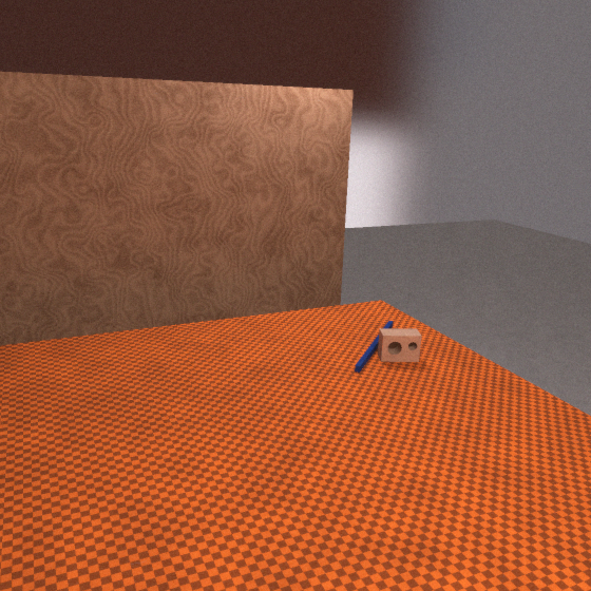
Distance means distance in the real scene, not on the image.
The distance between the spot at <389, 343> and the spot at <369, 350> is 1.7 inches.
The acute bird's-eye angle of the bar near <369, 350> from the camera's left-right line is 68°.
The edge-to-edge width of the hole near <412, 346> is 0.6 inches.
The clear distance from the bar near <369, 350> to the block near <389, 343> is 0.3 inches.
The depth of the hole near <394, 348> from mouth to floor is 1.0 inches.
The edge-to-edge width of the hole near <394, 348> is 1.0 inches.
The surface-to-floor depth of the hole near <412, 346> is 0.7 inches.
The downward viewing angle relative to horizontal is 18°.
